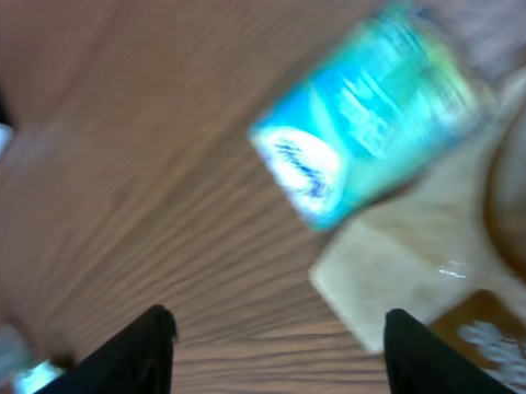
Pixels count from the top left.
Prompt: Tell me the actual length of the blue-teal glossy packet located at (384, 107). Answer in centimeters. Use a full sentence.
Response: At its longest, the blue-teal glossy packet located at (384, 107) measures roughly 7.6 cm.

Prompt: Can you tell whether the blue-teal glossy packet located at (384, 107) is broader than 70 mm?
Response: No

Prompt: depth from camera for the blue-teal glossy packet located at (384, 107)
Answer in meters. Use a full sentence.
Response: From where the picture was taken, the blue-teal glossy packet located at (384, 107) is about 0.115 m away.

